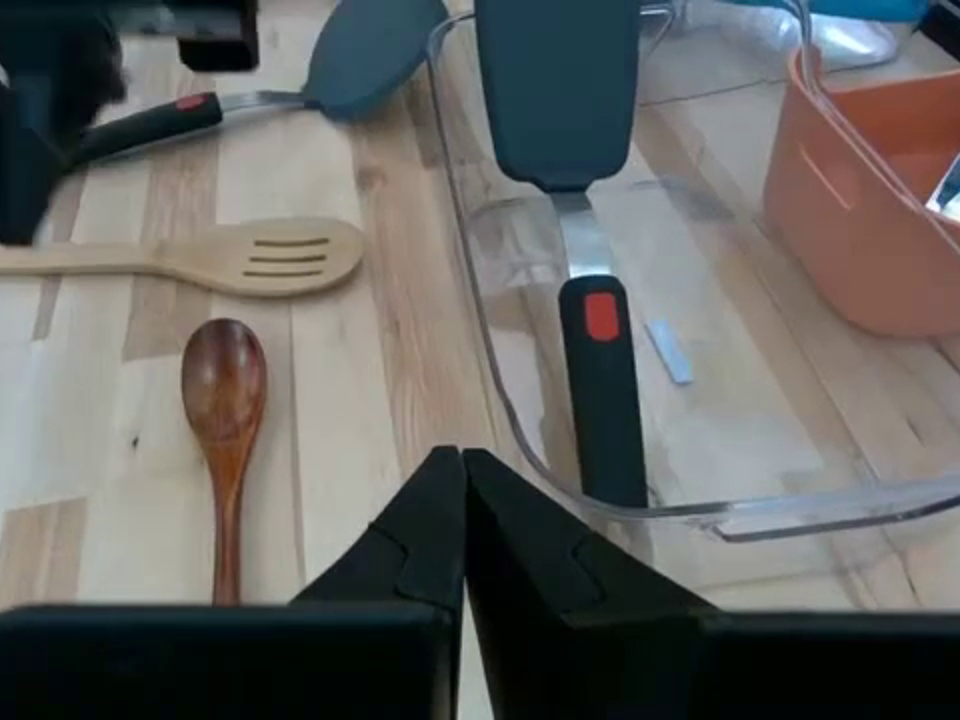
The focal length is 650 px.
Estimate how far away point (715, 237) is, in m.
0.352
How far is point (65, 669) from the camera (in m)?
0.035
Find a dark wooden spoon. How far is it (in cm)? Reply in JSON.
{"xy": [225, 361], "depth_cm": 29.7}
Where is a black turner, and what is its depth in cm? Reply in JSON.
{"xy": [563, 43], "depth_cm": 29.2}
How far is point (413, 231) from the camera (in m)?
0.375
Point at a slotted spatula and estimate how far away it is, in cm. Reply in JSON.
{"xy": [269, 259], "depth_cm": 36.4}
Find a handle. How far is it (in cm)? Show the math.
Location: (603, 387)
Edges: (591, 276), (614, 504)
Size in pixels = √((614 − 591)² + (504 − 276)²) = 229 px
True size ≈ 8.9 cm
Depth = focal length × true size / size in pixels = 650 × 8.9 / 229 = 25.3 cm
